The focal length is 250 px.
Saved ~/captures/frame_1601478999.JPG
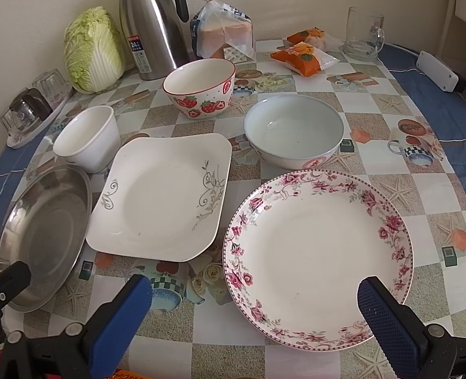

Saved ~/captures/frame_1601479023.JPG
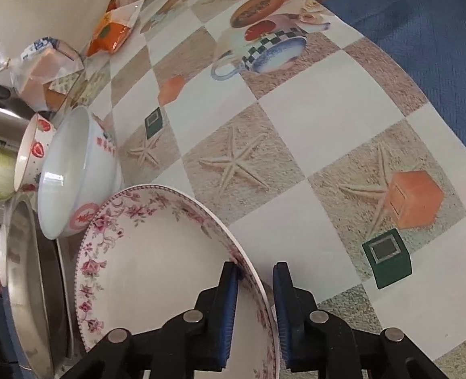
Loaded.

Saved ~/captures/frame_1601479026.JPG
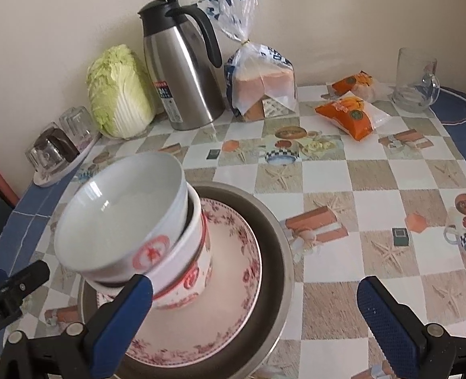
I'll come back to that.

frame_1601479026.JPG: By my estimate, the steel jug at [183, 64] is 16 in from the camera.
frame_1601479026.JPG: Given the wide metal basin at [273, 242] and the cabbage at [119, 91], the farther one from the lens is the cabbage.
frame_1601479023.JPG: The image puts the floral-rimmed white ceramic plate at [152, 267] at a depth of 6 in.
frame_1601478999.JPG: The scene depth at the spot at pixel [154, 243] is 10 in.
